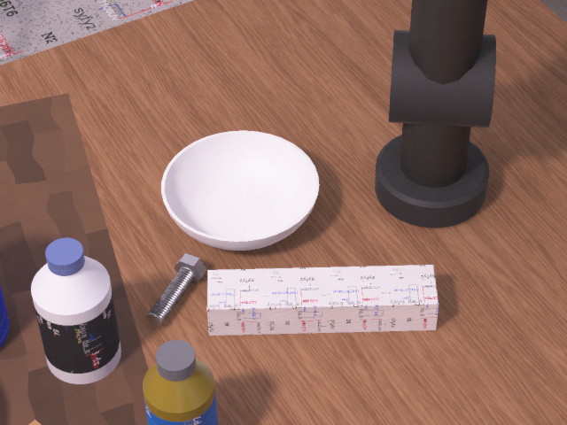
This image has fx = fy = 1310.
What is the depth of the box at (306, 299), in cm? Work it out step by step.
Actual size: about 20.0 cm
Edges: (207, 302), (437, 297)
Size in pixels = sqrt((437 - 207)^2 + (302 - 297)^2) = 230 px
Depth = focal length * actual size / size in pixels = 1310 * 20.0 / 230 = 113.9 cm
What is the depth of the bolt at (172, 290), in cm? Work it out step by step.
Actual size: about 7.6 cm
Edges: (149, 322), (198, 257)
Size in pixels = sqrt((198 - 149)^2 + (322 - 257)^2) = 81 px
Depth = focal length * actual size / size in pixels = 1310 * 7.6 / 81 = 122.9 cm
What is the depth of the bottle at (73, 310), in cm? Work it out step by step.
Actual size: about 6.3 cm
Edges: (37, 317), (114, 304)
Size in pixels = sqrt((114 - 37)^2 + (317 - 304)^2) = 78 px
Depth = focal length * actual size / size in pixels = 1310 * 6.3 / 78 = 105.8 cm
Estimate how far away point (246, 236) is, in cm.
123.9
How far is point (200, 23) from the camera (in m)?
1.474
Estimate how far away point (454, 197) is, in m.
1.228
